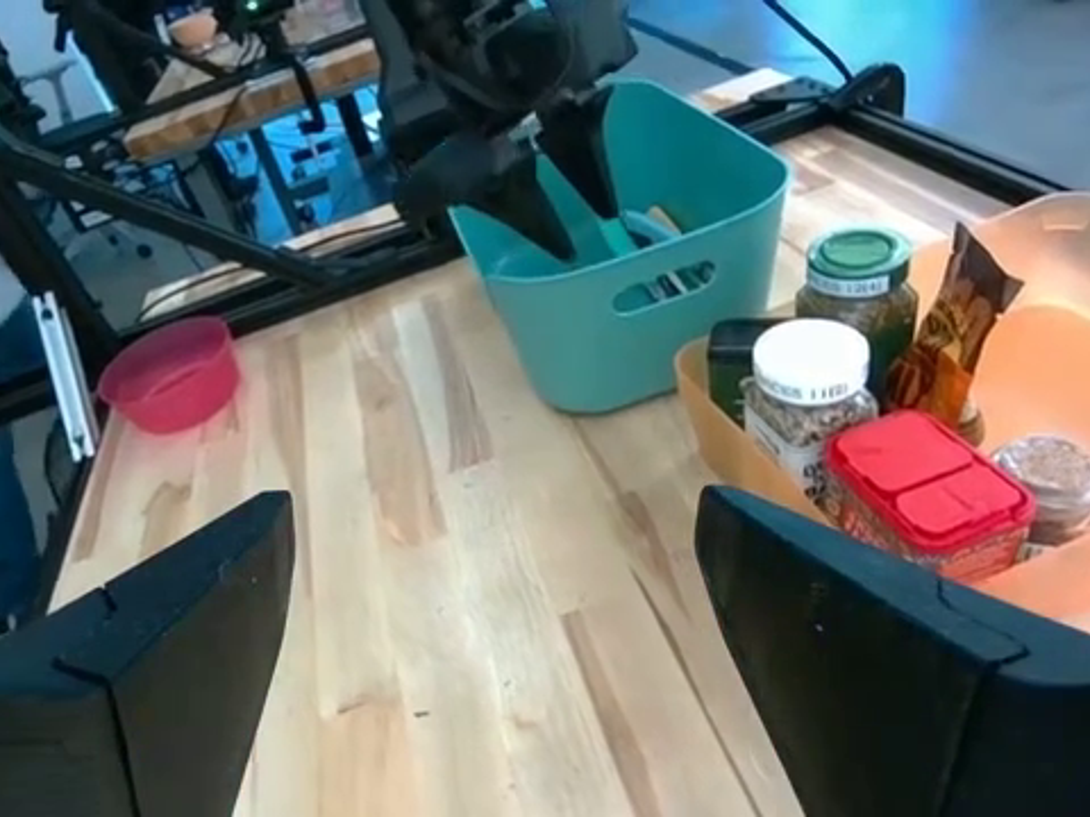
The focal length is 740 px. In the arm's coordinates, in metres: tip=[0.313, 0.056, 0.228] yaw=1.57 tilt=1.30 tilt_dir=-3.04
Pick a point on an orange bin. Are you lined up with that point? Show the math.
Orange bin: pixel (1072, 377)
Going straight down, the gripper lands: below the image
Error right in the image: about 0.258 m
Error up in the image: about 0.247 m
Image right, in the arm's axes = (cos(yaw), sin(yaw)) = (cos(1.57), sin(1.57)) = (0.001, 1.000)
Image up, in the arm's axes = (-sin(yaw), cos(yaw)) = (-1.000, 0.001)
Move = error right * image right + error up * image up = 0.258 * (0.001, 1.000) + 0.247 * (-1.000, 0.001) = (-0.247, 0.258) m
Target = tip + move = (0.313, 0.056) + (-0.247, 0.258) = (0.066, 0.314) m
Distance to move = sqrt((-0.247)^2 + 0.258^2) = 0.357 m
Lined up (within 0.02 m)? 0.357 >= 0.02, so no
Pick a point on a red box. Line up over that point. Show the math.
Red box: pixel (927, 500)
Going straight down, the gripper lands: below the image
Error right in the image: about 0.120 m
Error up in the image: about 0.120 m
Image right, in the arm's axes = (cos(yaw), sin(yaw)) = (cos(1.57), sin(1.57)) = (0.001, 1.000)
Image up, in the arm's axes = (-sin(yaw), cos(yaw)) = (-1.000, 0.001)
Move = error right * image right + error up * image up = 0.120 * (0.001, 1.000) + 0.120 * (-1.000, 0.001) = (-0.120, 0.120) m
Target = tip + move = (0.313, 0.056) + (-0.120, 0.120) = (0.193, 0.176) m
Distance to move = sqrt((-0.120)^2 + 0.120^2) = 0.170 m
Lined up to begin with (within 0.02 m)? 0.170 >= 0.02, so no
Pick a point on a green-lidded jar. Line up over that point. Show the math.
Green-lidded jar: pixel (857, 293)
Going straight down, the gripper lands: below the image
Error right in the image: about 0.144 m
Error up in the image: about 0.235 m
Image right, in the arm's axes = (cos(yaw), sin(yaw)) = (cos(1.57), sin(1.57)) = (0.001, 1.000)
Image up, in the arm's axes = (-sin(yaw), cos(yaw)) = (-1.000, 0.001)
Move = error right * image right + error up * image up = 0.144 * (0.001, 1.000) + 0.235 * (-1.000, 0.001) = (-0.235, 0.144) m
Target = tip + move = (0.313, 0.056) + (-0.235, 0.144) = (0.078, 0.200) m
Distance to move = sqrt((-0.235)^2 + 0.144^2) = 0.276 m
Lined up to begin with (within 0.02 m)? 0.276 >= 0.02, so no
